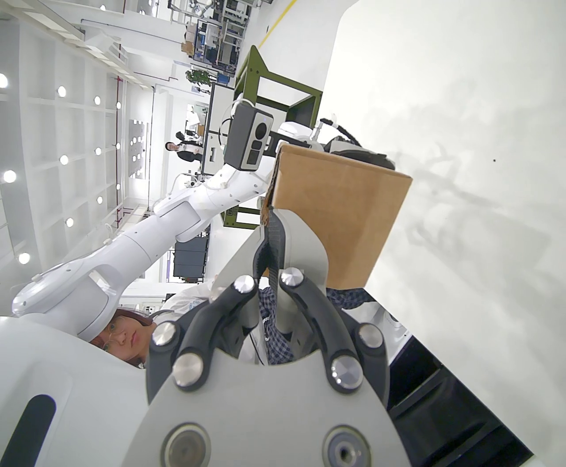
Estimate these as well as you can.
| distance between the surface at column 119, row 356 and the carton located at column 340, row 213 (mm) | 653 |
| which farther the carton located at column 340, row 213 vs the surface at column 451, row 434 | surface at column 451, row 434 |
| the surface at column 198, row 366 depth (from camera) (mm) | 56 |
| camera depth of the surface at column 480, row 414 (mm) | 411 |
| the surface at column 359, row 345 depth value (mm) | 66 |
| lens-to-surface at column 449, row 387 distance (mm) | 496 |
| the surface at column 339, row 266 or the surface at column 119, row 356 farther away | surface at column 119, row 356 |
| true distance the surface at column 198, row 366 to the surface at column 449, row 387 (mm) | 758 |
